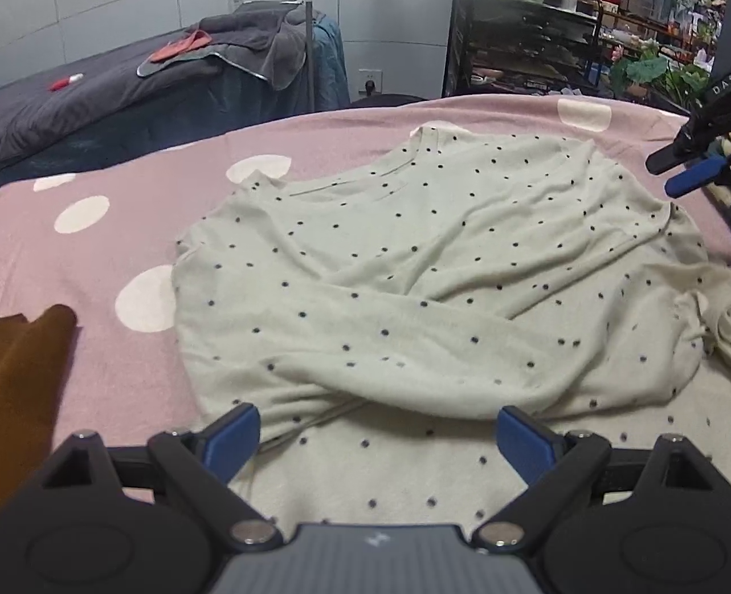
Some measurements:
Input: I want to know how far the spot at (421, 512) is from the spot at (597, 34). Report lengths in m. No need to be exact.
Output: 1.17 m
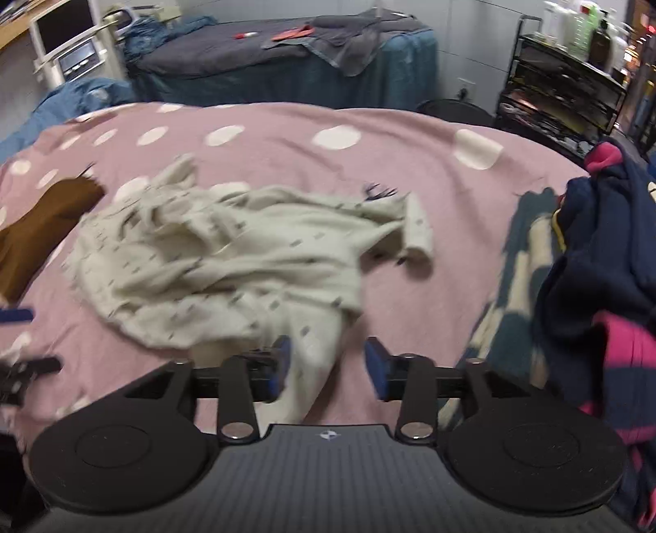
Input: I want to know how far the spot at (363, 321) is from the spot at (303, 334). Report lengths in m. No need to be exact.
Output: 0.07 m
